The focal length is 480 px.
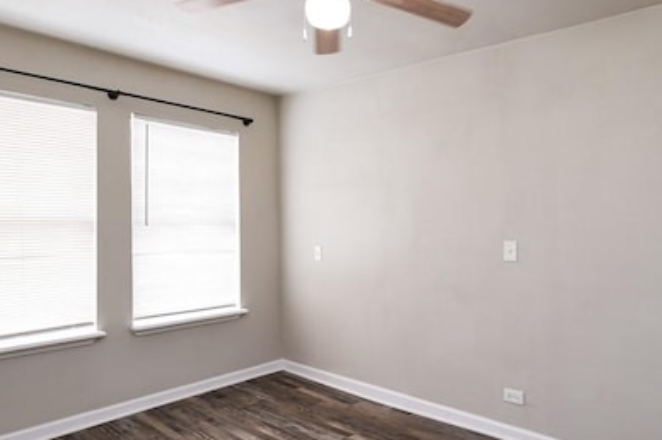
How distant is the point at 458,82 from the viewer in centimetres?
326

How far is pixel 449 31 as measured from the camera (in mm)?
2867

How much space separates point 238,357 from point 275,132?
2.06 meters

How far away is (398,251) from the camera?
11.9ft

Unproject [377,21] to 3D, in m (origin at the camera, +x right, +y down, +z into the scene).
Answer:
(0.28, -1.14, 2.77)

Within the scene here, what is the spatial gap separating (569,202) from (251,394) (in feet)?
9.12

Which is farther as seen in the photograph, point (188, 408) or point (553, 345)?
point (188, 408)

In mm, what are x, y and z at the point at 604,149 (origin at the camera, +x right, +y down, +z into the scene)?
(1548, -396, 2606)

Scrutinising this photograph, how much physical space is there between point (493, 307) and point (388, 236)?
3.25ft

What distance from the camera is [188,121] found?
3.95 m

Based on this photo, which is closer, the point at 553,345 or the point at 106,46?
the point at 553,345

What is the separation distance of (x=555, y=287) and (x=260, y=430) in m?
2.12

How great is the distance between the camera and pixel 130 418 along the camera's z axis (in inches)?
137

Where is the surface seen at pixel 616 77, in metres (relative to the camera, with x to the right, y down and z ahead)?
(1.59, -0.79, 2.57)

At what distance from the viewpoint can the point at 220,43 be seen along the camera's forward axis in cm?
319

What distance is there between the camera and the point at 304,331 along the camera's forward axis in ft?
14.3

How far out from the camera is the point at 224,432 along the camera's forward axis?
10.6ft

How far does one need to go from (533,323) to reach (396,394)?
1254 millimetres

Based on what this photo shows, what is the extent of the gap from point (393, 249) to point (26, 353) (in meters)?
2.49

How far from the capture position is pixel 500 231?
9.97 feet
